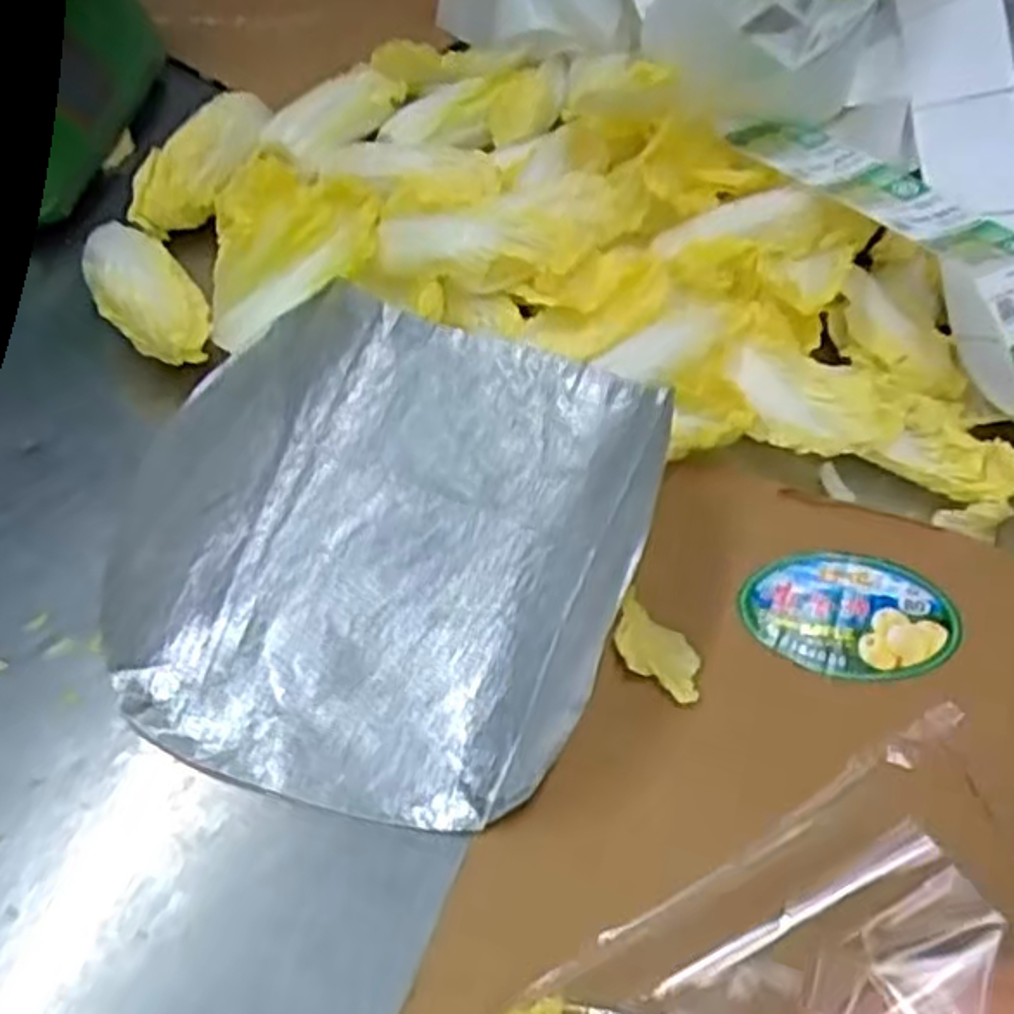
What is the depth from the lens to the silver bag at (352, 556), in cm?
50.3
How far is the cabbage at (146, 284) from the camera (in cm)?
61.8
